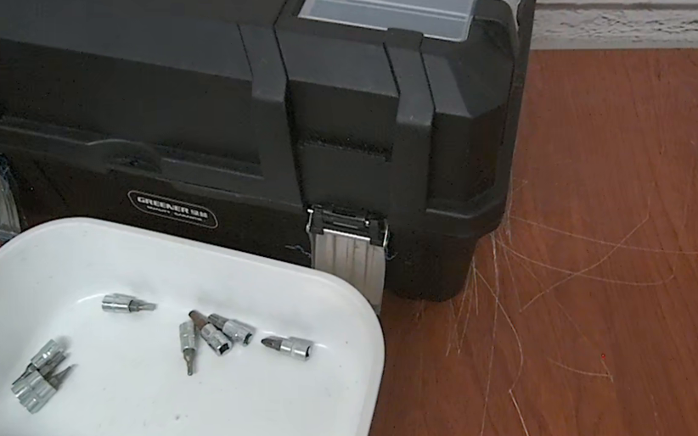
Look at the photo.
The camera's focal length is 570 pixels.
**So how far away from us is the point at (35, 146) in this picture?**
Approximately 35.1 centimeters.

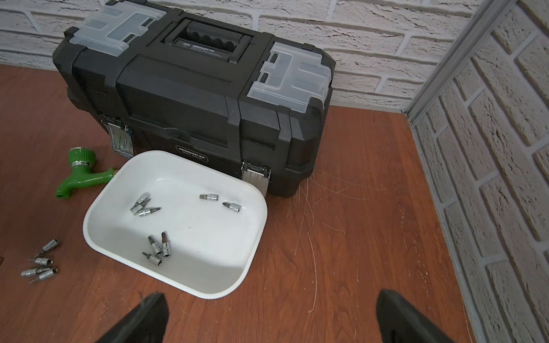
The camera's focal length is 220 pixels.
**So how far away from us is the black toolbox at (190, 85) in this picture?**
Approximately 30.1 centimeters.

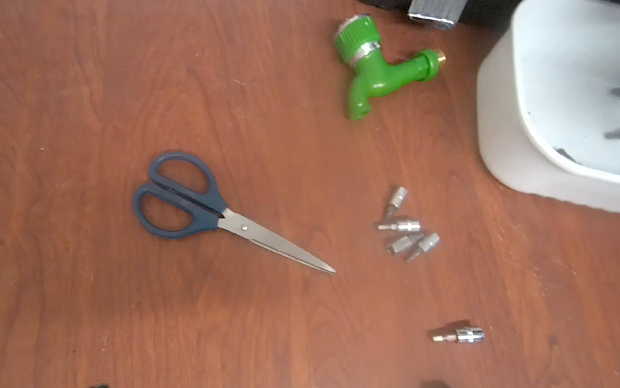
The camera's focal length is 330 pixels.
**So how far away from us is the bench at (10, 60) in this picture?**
Approximately 26.5 centimeters.

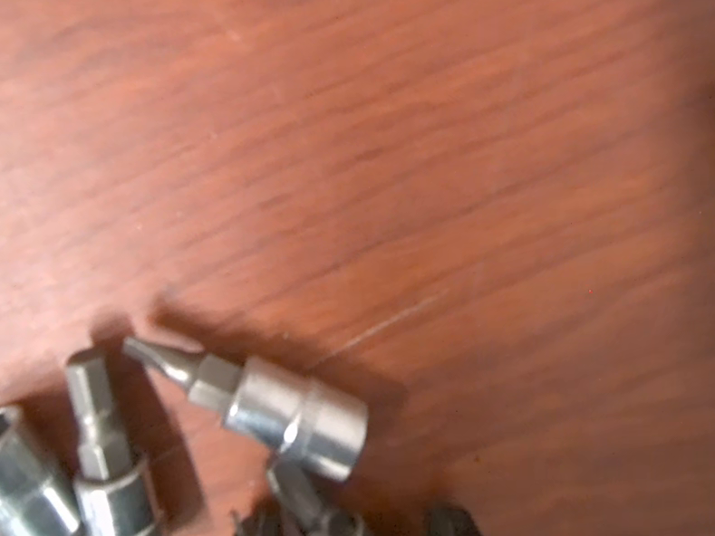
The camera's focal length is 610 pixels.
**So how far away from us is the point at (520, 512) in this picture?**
Approximately 10.1 centimeters.

